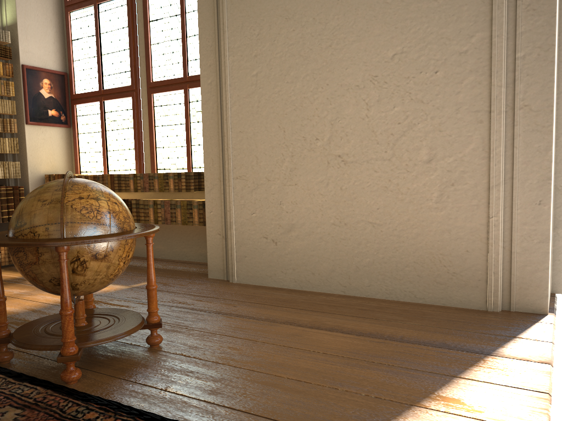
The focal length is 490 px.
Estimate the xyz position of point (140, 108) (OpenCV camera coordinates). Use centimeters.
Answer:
(-235, -186, 811)

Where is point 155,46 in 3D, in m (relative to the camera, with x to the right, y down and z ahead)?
(-2.02, -2.79, 7.82)

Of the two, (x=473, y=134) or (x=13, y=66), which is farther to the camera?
(x=13, y=66)

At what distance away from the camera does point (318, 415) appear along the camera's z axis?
2.77m

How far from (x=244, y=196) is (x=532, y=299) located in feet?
11.0

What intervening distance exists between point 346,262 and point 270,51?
2600 millimetres

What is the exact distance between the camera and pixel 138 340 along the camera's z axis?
414cm

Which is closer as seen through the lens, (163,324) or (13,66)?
(163,324)

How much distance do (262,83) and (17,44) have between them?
503cm

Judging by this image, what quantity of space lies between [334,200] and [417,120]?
1.23 m

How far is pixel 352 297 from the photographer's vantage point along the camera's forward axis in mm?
5348

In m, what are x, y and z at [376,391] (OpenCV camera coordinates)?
(0.60, 1.08, 3.07)

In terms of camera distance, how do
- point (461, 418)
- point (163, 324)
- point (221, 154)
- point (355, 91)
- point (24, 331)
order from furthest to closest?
point (221, 154), point (355, 91), point (163, 324), point (24, 331), point (461, 418)

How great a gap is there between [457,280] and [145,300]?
3.37m

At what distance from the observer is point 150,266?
390cm

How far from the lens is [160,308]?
202 inches

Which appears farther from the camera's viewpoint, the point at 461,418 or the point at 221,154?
the point at 221,154

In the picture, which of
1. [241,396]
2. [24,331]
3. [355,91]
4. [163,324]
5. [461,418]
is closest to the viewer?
[461,418]

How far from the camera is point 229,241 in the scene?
6.24 metres

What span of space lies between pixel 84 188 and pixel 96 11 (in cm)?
608

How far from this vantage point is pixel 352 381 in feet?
10.6

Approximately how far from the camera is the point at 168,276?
6.74 m

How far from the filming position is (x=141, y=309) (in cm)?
508
